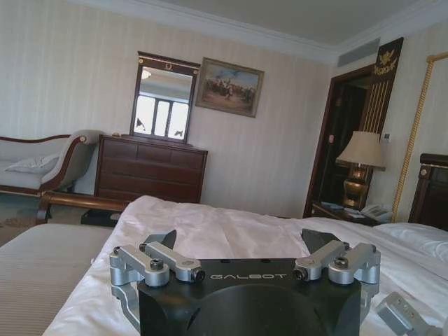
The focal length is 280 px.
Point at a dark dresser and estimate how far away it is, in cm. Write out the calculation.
Pixel: (137, 166)
Edges: (98, 165), (203, 175)
Apparent size = sqrt((203 - 98)**2 + (175 - 165)**2) = 105 px
Real size ~ 113.2 cm
Depth = focal length * real size / apparent size = 280 * 113.2 / 105 = 301.9 cm
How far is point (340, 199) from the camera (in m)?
3.765
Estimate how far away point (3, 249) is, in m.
1.142
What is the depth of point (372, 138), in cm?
243.8
